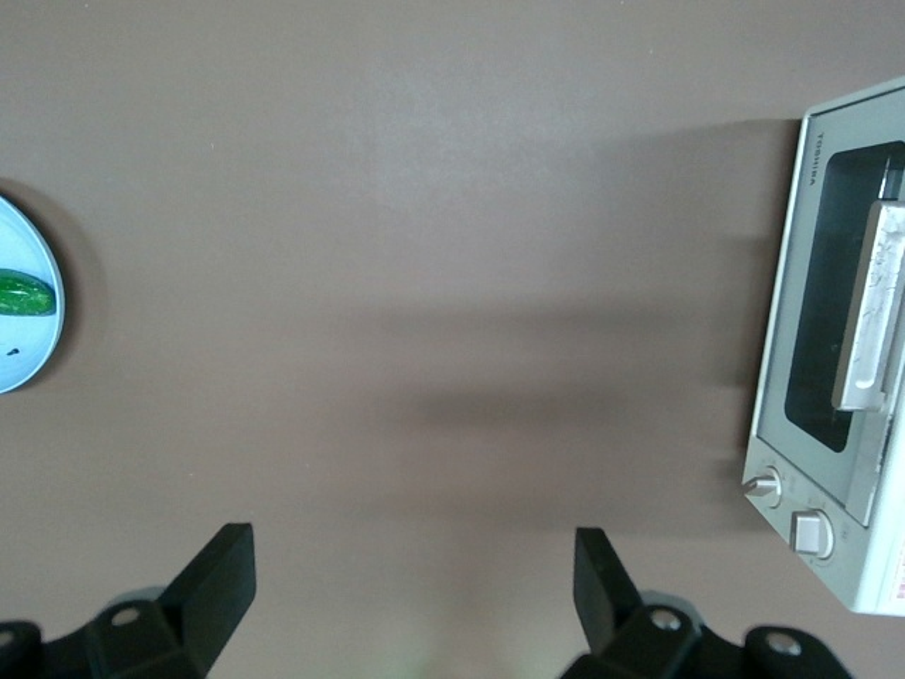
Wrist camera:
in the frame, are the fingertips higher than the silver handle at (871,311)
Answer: No.
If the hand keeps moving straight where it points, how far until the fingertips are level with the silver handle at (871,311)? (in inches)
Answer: 7.6 inches.
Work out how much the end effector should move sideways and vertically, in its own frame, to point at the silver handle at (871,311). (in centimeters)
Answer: Right: 26.9 centimeters; up: 4.7 centimeters.
